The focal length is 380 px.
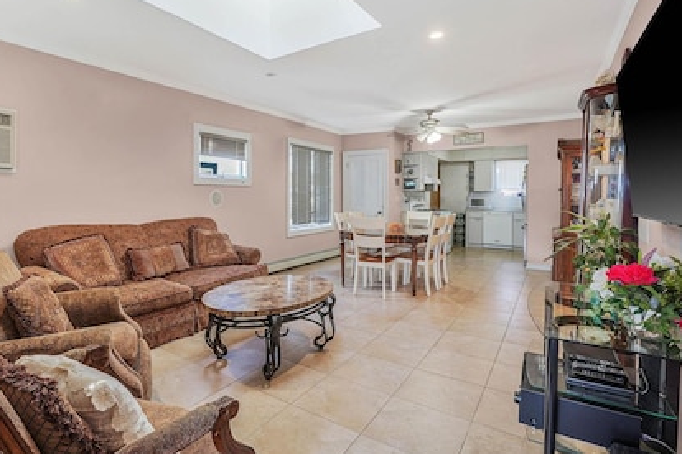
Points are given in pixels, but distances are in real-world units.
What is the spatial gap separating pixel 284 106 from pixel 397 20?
290 centimetres

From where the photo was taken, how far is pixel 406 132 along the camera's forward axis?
24.3 feet

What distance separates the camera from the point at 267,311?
249 cm

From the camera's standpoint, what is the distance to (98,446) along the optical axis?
91 cm

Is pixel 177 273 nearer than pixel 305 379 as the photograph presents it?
No

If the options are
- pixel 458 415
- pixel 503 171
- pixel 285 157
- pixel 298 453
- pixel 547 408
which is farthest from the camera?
pixel 503 171

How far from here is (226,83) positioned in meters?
4.20

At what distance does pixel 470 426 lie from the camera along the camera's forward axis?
7.37ft

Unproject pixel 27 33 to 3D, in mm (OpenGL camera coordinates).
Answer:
(-2620, 1613, -2686)

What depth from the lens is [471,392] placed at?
103 inches

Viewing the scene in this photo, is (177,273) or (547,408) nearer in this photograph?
(547,408)

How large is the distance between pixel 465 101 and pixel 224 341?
4.33m

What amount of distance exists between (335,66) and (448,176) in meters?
6.54

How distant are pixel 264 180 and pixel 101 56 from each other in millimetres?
2735

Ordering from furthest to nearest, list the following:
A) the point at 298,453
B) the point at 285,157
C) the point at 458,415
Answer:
1. the point at 285,157
2. the point at 458,415
3. the point at 298,453

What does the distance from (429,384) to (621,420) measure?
49.3 inches

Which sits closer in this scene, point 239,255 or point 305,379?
point 305,379

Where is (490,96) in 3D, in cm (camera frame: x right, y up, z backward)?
(187, 173, -503)

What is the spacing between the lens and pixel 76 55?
3.09 meters

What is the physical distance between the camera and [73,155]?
318 centimetres

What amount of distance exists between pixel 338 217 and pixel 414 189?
2.90 meters

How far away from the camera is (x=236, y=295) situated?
9.26 feet

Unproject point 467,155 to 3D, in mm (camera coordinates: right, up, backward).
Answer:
(2606, 1600, -8392)
